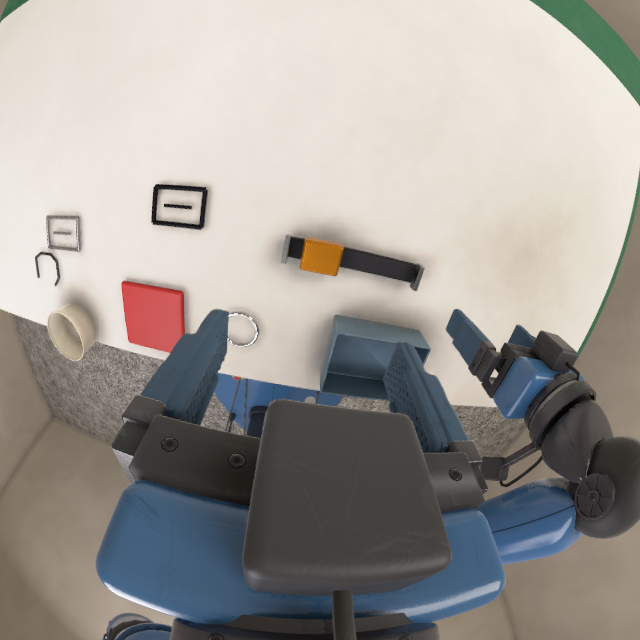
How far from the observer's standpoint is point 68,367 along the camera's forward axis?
4.549ft

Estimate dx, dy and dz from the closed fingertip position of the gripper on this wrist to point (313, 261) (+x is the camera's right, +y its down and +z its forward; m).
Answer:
(-0.002, -0.080, 0.150)

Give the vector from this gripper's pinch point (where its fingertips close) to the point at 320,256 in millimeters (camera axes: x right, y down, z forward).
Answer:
(6, -86, 147)

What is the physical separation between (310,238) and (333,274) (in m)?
0.048

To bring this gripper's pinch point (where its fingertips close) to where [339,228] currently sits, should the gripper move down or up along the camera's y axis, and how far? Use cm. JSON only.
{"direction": "up", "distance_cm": 12.6}

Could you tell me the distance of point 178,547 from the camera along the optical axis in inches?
1.45

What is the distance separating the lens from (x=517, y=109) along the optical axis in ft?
0.777

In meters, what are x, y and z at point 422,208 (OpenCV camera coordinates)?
(0.126, -0.137, 0.312)

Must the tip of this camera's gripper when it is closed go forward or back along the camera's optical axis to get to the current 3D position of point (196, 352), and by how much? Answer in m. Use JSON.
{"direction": "back", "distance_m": 0.048}

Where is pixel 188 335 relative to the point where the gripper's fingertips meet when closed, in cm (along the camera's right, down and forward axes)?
(-5.4, -0.9, -4.1)

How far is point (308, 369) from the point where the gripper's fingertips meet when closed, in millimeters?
271

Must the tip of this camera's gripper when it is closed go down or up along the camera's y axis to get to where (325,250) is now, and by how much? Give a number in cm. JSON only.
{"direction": "up", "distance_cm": 9.2}

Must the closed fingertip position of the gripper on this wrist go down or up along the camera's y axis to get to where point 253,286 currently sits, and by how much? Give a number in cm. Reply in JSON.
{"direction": "up", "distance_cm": 5.9}

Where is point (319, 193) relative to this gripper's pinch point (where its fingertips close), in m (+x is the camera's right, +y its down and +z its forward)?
(0.004, -0.163, 0.148)

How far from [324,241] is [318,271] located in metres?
0.035

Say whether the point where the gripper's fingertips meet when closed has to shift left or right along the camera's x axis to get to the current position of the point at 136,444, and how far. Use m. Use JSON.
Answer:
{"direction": "left", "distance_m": 0.048}

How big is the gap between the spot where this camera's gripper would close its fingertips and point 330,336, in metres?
0.218

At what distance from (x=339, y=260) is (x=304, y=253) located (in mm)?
40

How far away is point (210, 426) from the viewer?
5.151 ft

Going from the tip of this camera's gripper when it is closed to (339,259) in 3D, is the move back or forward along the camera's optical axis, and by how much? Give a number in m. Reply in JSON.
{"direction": "forward", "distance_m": 0.149}
